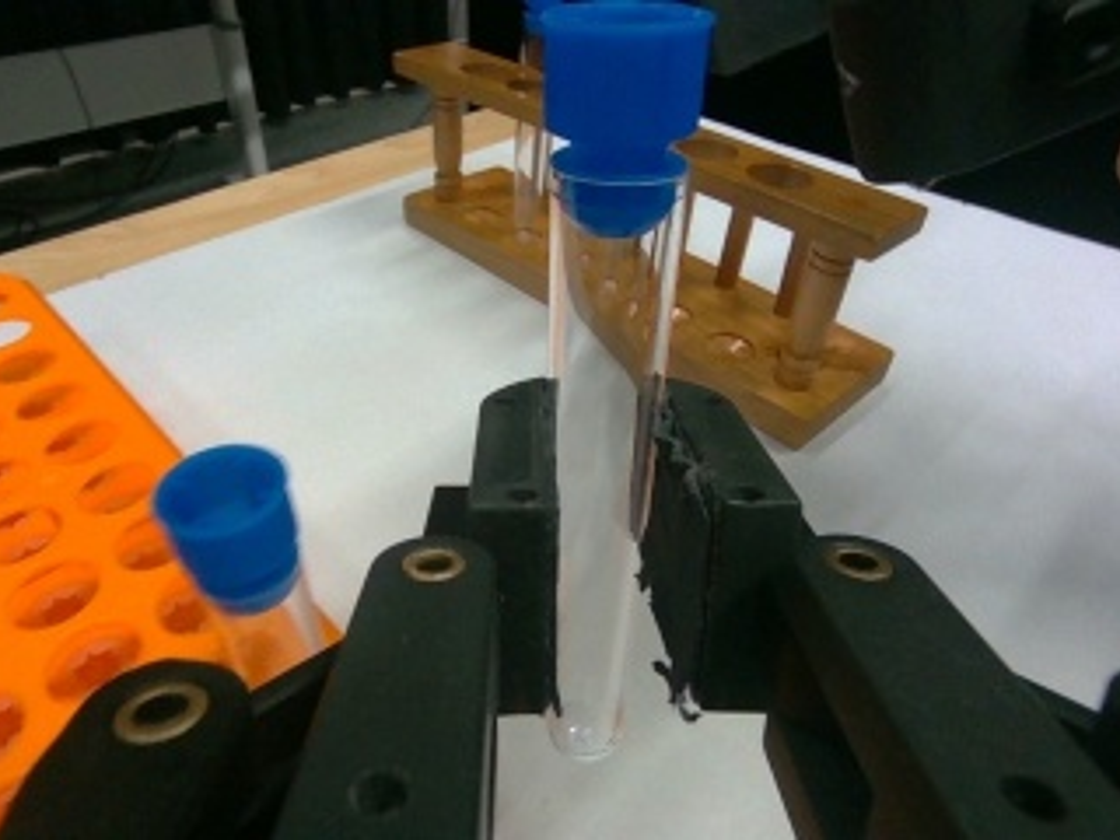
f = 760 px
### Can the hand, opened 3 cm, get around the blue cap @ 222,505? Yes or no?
Yes

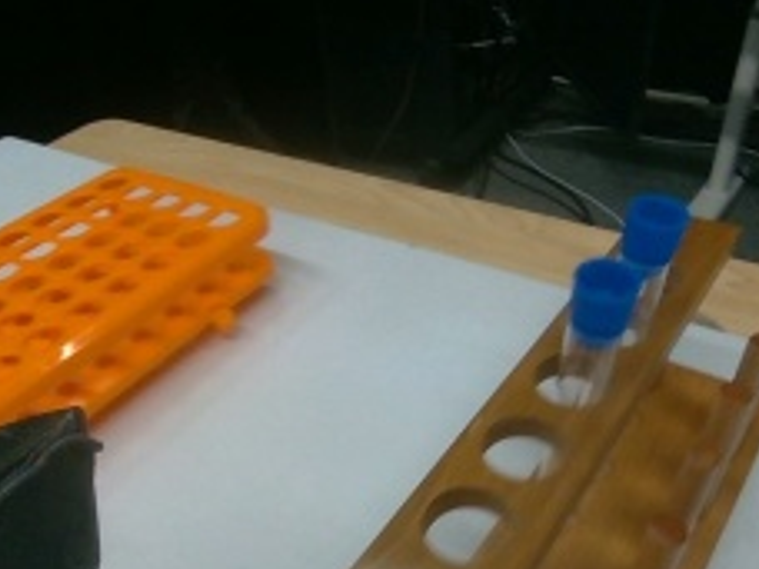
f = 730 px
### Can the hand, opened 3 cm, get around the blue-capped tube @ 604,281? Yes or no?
Yes

